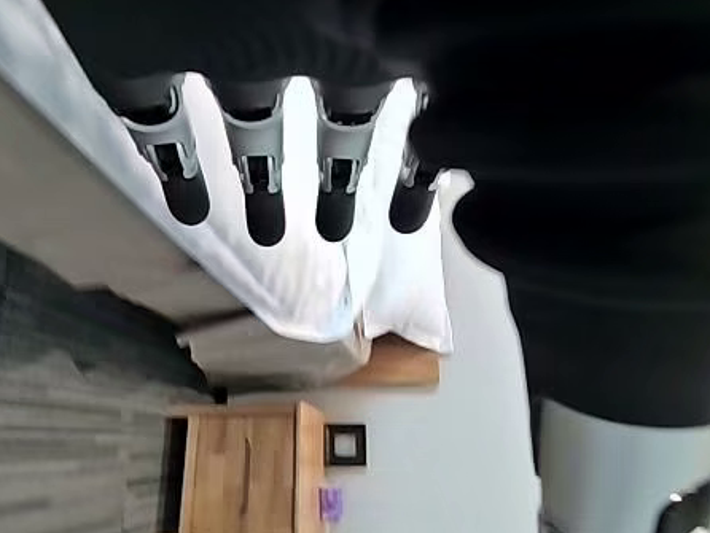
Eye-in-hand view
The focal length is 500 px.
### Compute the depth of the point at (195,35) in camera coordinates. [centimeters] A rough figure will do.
8 cm.

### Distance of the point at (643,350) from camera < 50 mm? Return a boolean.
False

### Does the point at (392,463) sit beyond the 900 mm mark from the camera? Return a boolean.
True

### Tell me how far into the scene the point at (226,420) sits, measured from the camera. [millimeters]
1267 mm.

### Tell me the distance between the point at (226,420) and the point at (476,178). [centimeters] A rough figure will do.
131 cm.

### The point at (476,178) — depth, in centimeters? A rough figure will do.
8 cm.

